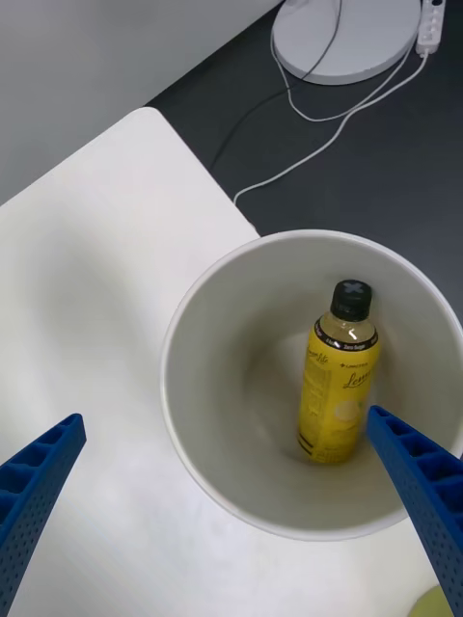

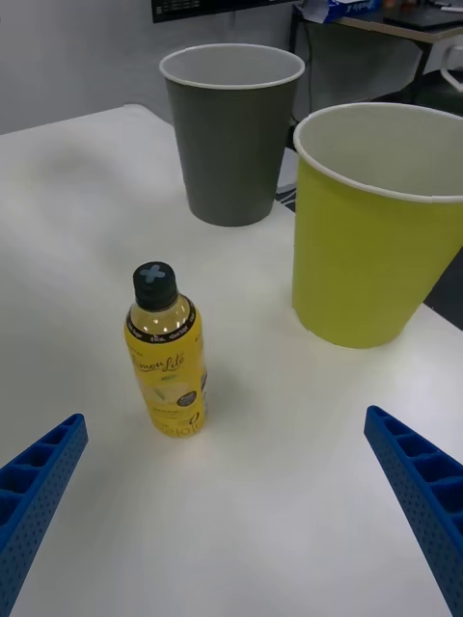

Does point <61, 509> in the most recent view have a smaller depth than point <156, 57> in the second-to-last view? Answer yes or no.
yes
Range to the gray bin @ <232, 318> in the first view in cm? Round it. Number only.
36
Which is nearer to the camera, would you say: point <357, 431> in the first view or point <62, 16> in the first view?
point <357, 431> in the first view
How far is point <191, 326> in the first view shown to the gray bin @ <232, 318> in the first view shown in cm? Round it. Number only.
7
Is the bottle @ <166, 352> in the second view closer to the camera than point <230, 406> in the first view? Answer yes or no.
yes
